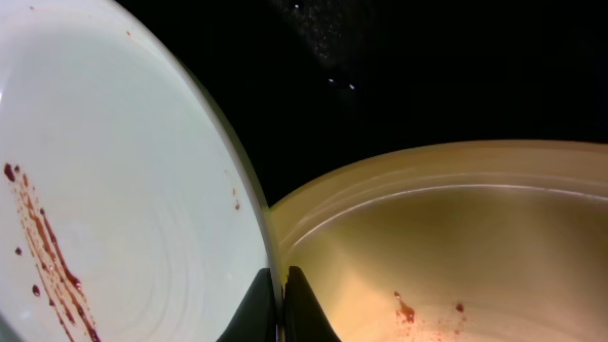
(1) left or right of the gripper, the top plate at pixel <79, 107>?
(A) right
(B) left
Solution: (B) left
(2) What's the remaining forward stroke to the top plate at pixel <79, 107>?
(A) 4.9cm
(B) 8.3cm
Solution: (A) 4.9cm
